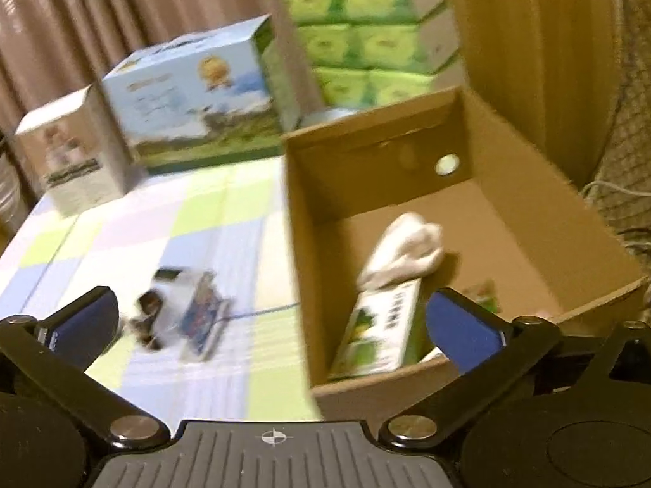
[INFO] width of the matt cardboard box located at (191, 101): 11.7 inches.
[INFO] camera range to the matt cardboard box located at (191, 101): 28.9 inches.
